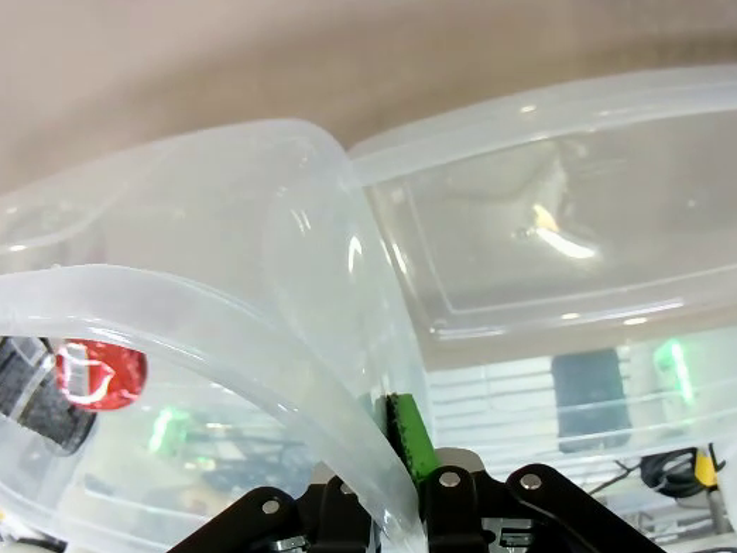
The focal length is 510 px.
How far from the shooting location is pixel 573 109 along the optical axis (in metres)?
0.252

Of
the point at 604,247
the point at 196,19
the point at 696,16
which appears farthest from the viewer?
the point at 604,247

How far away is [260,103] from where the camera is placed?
0.924ft

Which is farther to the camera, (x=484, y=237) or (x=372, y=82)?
(x=484, y=237)

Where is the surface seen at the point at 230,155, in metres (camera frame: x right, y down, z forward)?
(-0.081, -0.072, 0.291)

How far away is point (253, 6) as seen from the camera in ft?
0.805

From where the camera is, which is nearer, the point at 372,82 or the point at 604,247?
the point at 372,82

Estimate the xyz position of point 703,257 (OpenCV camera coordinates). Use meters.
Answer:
(0.220, -0.016, 0.287)

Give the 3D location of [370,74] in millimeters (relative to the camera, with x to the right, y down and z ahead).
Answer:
(1, -109, 261)

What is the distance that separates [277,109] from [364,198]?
7.4 cm

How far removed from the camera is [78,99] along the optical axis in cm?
29.2

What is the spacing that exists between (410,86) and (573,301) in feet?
0.585

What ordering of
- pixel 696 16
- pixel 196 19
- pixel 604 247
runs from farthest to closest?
pixel 604 247
pixel 196 19
pixel 696 16

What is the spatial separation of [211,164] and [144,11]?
0.340 ft

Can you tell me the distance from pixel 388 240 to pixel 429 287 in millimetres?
45

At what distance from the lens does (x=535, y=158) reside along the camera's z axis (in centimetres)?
27.4

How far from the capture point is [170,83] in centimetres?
27.9

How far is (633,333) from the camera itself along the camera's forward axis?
33.6 centimetres

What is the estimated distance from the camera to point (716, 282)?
296 millimetres

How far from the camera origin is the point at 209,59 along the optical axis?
0.880 feet

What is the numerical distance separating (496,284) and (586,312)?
0.226ft

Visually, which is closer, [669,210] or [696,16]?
[696,16]

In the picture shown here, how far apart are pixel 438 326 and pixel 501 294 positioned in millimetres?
53
